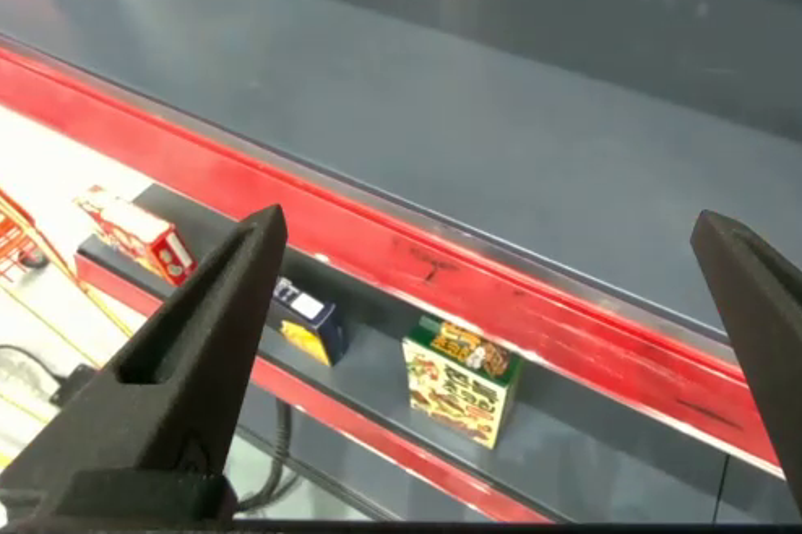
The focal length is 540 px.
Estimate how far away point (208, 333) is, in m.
0.084
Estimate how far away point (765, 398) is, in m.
0.097
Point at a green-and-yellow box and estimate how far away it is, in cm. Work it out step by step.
Location: (463, 370)
Edges: (402, 349), (510, 405)
Size in the image = √((510 − 402)² + (405 − 349)²) = 122 px
Physical size ≈ 11.3 cm
Depth = focal length × physical size / size in the image = 540 × 11.3 / 122 = 50.0 cm
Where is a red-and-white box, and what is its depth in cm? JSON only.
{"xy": [135, 231], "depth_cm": 63.7}
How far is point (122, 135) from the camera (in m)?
0.316
